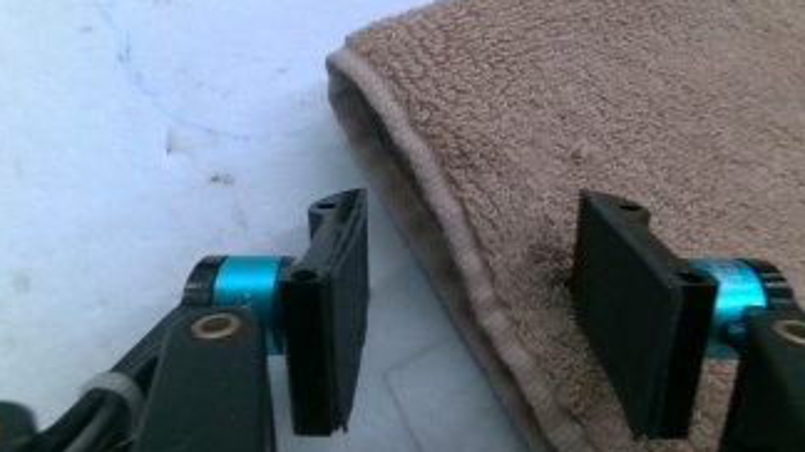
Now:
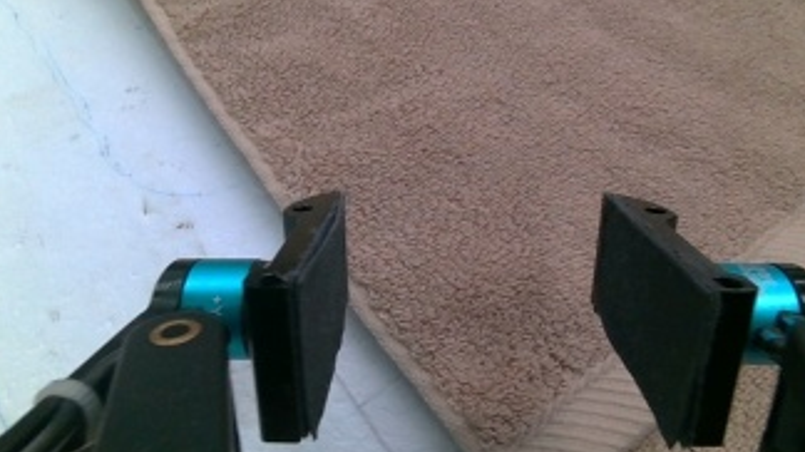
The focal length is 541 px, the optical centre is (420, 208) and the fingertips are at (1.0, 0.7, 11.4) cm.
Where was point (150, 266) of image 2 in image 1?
[166, 232]
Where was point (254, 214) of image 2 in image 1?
[318, 175]
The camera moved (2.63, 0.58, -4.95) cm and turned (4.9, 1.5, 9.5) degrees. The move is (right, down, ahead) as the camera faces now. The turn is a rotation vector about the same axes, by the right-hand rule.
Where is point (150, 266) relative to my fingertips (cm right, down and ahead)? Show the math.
In image 1: (166, 232)
Lens distortion: small
With the camera's turn undone = (166, 232) rotated by (-4.9, -1.5, -9.5) degrees = (157, 323)
Disparity in y = 323 - 266 = 57 px
Pixels from centre = 323 - 208 = 115 px
Depth = (focal length * move down - pixels from centre * move ahead) / disparity = (541 * 0.58 - 115 * (-4.95)) / 57 = (313.78 - (-569.25)) / 57 = 883.03 / 57 = 15.5 cm
Right of the camera = (x - centre x) * depth / focal length = (150 - 420) * 15.5 / 541 = -7.7 cm
Down from the camera = (y - centre y) * depth / focal length = (266 - 208) * 15.5 / 541 = 1.7 cm
From the fingertips = (right, down, depth) - fingertips = (-7.7, 1.7, 15.5) - (1.0, 0.7, 11.4) = (-8.7, 1.0, 4.1) cm
If I closed now, would that point be between the fingertips? no
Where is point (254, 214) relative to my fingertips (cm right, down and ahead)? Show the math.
In image 1: (318, 175)
Lens distortion: small
With the camera's turn undone = (318, 175) rotated by (-4.9, -1.5, -9.5) degrees = (303, 240)
Disparity in x = 303 - 254 = 49 px
Pixels from centre = 303 - 420 = -117 px
Depth = (focal length * move right - pixels from centre * move ahead) / disparity = (541 * 2.63 - (-117) * (-4.95)) / 49 = (1422.83 - 579.15) / 49 = 843.68 / 49 = 17.2 cm
Right of the camera = (x - centre x) * depth / focal length = (254 - 420) * 17.2 / 541 = -5.3 cm
Down from the camera = (y - centre y) * depth / focal length = (214 - 208) * 17.2 / 541 = 0.2 cm
From the fingertips = (right, down, depth) - fingertips = (-5.3, 0.2, 17.2) - (1.0, 0.7, 11.4) = (-6.3, -0.5, 5.8) cm
If I closed now, would that point be between the fingertips? no
